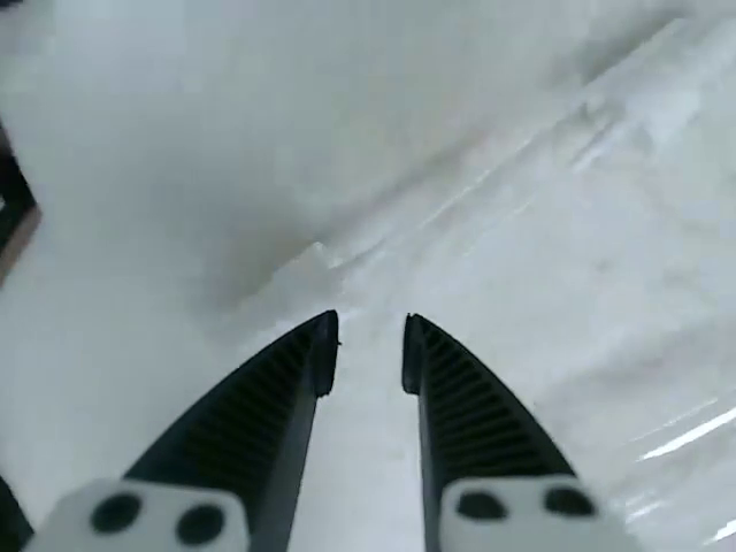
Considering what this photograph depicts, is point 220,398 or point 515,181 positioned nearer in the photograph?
point 220,398

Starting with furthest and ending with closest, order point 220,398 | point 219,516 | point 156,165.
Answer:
point 156,165 > point 220,398 > point 219,516

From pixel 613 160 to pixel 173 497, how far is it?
15.5cm

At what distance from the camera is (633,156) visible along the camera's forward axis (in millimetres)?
166

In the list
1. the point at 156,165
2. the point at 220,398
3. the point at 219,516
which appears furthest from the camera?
the point at 156,165

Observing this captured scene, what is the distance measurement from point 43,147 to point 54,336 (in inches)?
2.22

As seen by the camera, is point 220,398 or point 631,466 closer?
point 220,398

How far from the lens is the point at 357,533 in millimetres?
179

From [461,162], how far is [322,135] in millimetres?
44

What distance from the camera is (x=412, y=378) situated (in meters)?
0.13

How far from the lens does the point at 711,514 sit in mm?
190

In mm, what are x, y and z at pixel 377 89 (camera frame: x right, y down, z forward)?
(0, -56, 155)

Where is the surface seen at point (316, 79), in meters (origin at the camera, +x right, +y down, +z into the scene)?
(-0.018, -0.058, 0.153)

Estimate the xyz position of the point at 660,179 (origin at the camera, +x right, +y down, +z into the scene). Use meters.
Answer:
(0.091, -0.031, 0.168)

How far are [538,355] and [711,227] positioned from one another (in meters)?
0.07

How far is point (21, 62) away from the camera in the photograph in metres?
0.15

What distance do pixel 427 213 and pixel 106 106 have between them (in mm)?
99

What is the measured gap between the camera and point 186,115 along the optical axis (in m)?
0.15

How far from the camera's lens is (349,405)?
0.557 feet

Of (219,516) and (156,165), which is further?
(156,165)

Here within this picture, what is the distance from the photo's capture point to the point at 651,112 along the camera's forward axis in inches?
6.47

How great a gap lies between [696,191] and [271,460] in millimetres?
158

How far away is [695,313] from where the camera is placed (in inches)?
6.99
